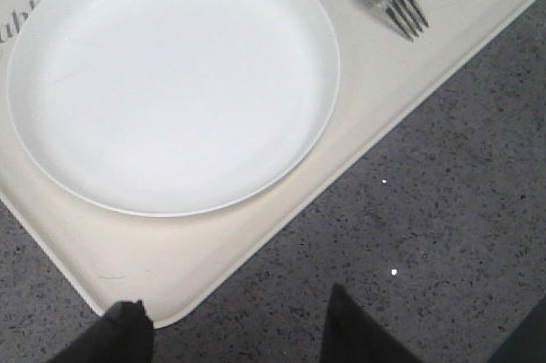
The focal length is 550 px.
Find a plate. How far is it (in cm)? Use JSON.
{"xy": [170, 91], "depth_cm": 32.2}
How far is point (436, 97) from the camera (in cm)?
31.7
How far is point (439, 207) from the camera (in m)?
0.290
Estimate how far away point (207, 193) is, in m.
0.293
